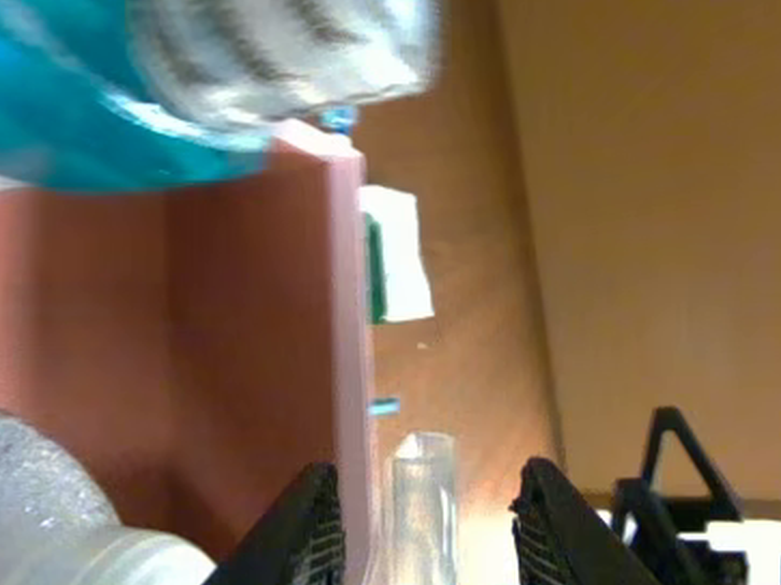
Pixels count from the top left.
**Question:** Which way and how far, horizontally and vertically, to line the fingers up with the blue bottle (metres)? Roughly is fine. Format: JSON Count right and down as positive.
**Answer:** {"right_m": -0.05, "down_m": -0.06}

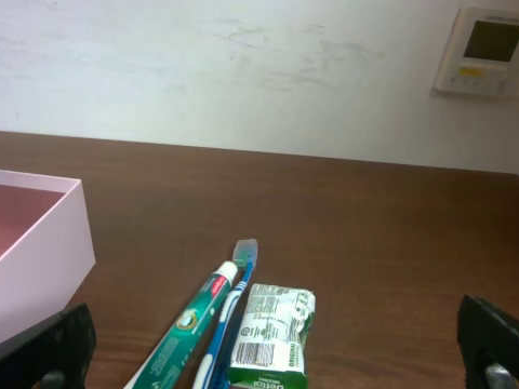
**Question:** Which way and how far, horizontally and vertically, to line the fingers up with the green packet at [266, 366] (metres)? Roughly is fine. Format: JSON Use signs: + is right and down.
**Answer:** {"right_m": 0.00, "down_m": 0.13}

